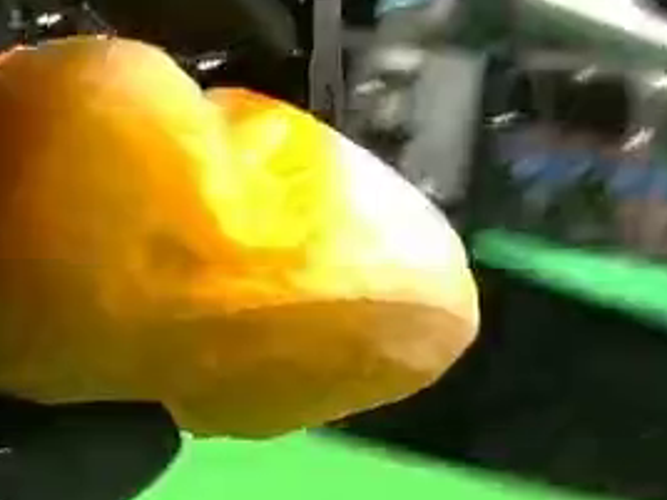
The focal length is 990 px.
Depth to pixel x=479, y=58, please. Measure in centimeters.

170.8 cm.

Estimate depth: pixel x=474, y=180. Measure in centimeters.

171.6 cm.

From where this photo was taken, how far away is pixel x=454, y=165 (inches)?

68.3 in.

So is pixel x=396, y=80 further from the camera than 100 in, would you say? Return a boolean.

False

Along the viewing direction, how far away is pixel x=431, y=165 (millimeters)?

1741 mm.

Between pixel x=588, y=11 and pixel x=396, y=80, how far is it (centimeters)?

33.2 cm.

